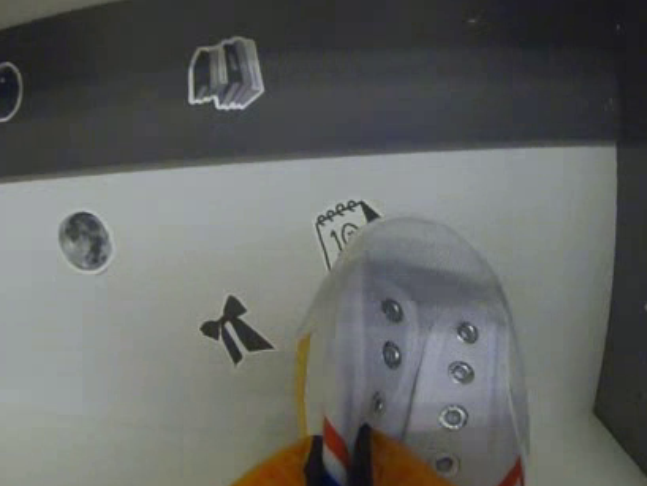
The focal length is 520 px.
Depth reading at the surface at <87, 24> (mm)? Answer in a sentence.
It's 258 mm away.

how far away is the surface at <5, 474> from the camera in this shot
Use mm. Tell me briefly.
246 mm.

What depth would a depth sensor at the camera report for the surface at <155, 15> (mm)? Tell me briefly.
About 255 mm.

